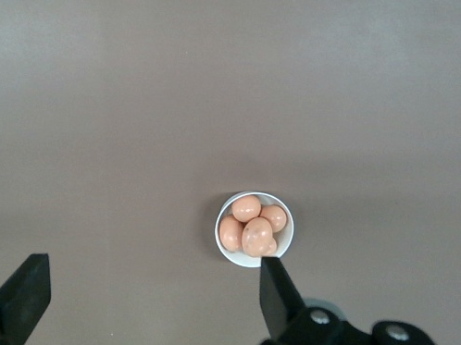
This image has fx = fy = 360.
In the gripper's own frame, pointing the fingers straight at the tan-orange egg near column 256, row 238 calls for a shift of 12 cm right and 13 cm down.
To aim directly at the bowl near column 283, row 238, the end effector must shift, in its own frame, down.
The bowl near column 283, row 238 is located 43 cm from the end effector's fingertips.
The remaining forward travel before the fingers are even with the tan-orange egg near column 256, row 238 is 33 cm.
